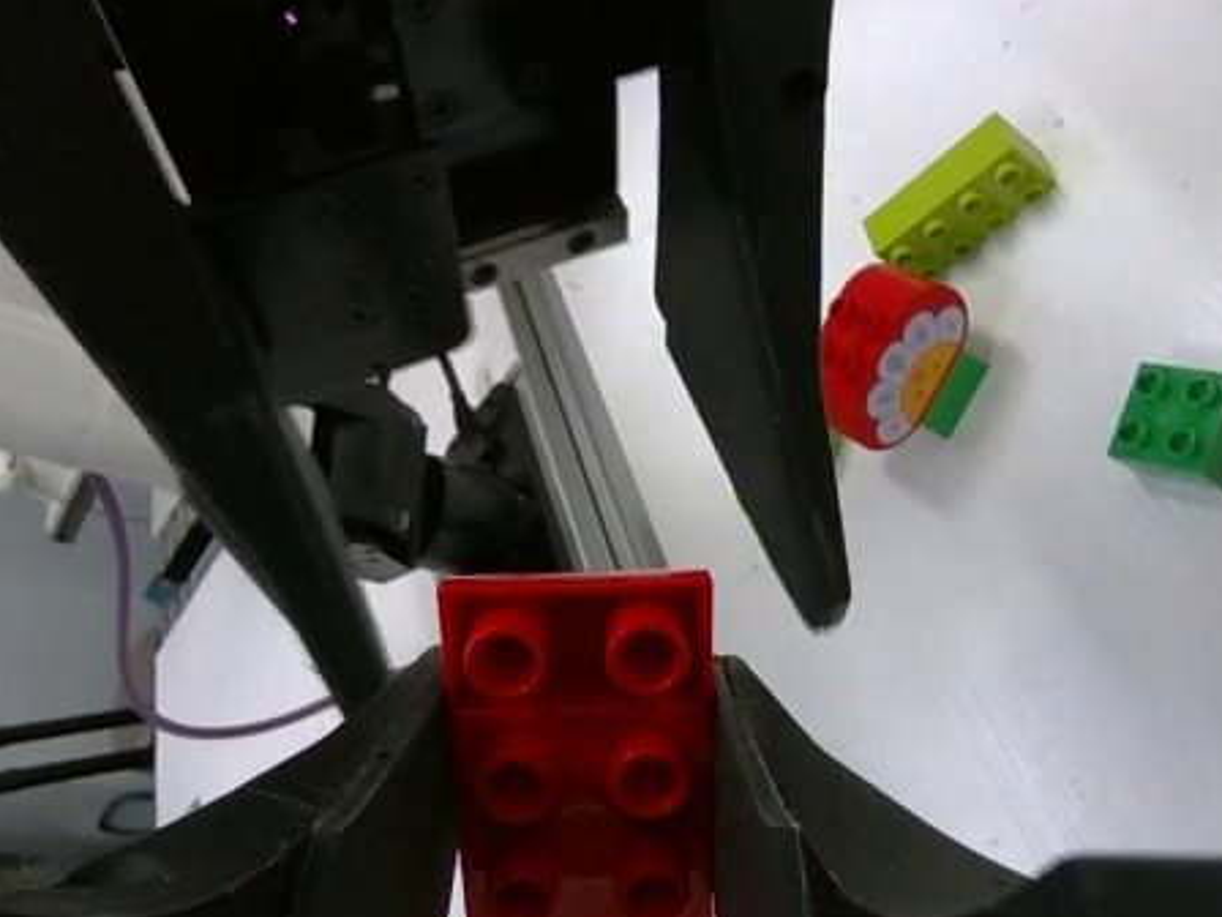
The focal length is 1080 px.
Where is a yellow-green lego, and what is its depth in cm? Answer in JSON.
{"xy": [996, 173], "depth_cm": 38.6}
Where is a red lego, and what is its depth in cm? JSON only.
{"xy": [579, 678], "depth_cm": 12.6}
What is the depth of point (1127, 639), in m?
0.338
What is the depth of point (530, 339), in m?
0.653
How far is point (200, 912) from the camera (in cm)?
6.0
